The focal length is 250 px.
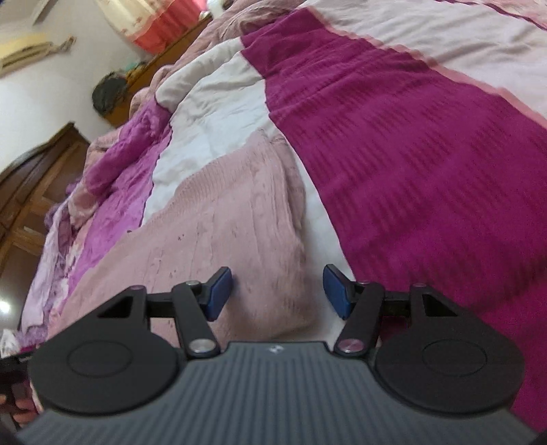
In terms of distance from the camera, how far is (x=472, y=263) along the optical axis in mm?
96

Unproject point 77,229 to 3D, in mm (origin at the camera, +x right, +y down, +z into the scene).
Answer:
(-787, 64, 776)

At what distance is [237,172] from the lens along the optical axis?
228 mm

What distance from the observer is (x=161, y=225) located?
257mm

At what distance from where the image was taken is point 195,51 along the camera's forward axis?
832 mm

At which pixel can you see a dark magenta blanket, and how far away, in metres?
(426,154), 0.149 metres

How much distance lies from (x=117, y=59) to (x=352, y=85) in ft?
9.200

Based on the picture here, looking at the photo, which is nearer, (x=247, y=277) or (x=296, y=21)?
(x=247, y=277)

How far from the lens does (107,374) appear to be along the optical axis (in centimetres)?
3.9

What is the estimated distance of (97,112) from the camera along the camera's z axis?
191.4 centimetres

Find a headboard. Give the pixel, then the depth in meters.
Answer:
(164, 58), 1.784 meters

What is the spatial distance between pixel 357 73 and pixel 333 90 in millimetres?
37

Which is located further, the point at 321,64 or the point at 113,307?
the point at 321,64

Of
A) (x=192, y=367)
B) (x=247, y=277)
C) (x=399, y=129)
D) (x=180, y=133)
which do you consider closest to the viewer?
(x=192, y=367)

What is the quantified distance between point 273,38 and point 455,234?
0.502m

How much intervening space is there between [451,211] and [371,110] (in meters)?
0.131

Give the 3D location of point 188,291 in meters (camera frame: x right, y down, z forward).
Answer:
(-0.033, 0.029, 0.088)

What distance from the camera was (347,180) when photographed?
18.1 centimetres

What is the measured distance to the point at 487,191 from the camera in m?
0.108
